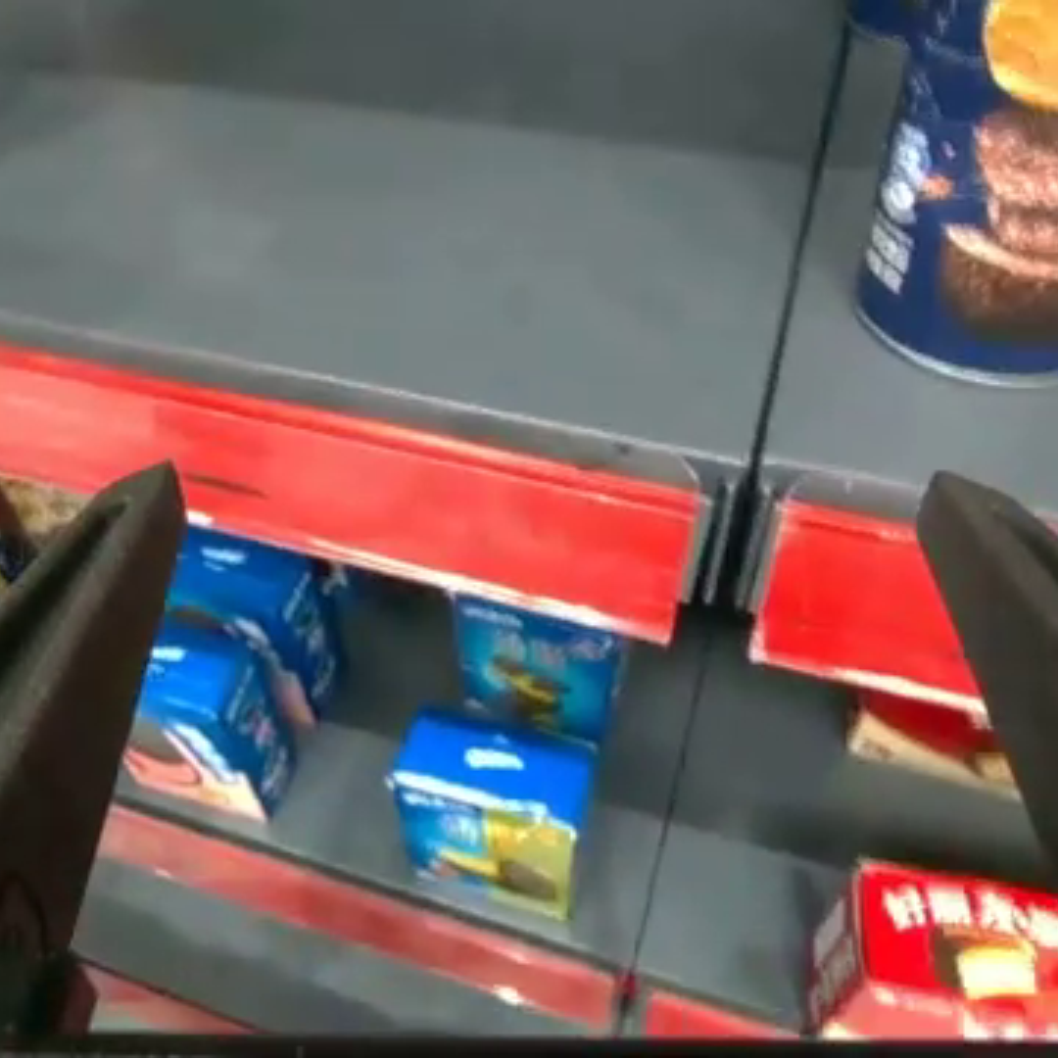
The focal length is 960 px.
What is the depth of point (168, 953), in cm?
68.0
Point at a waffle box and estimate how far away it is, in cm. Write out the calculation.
Pixel: (489, 780)
Edges: (393, 788), (579, 832)
Span in pixels = √((579 - 393)² + (832 - 788)²) = 191 px
Real span ≈ 9.0 cm
Depth = focal length · real span / span in pixels = 960 · 9.0 / 191 = 45.2 cm
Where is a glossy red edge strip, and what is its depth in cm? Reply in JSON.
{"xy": [477, 956], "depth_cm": 53.3}
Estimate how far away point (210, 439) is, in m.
0.260
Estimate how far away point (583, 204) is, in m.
0.295
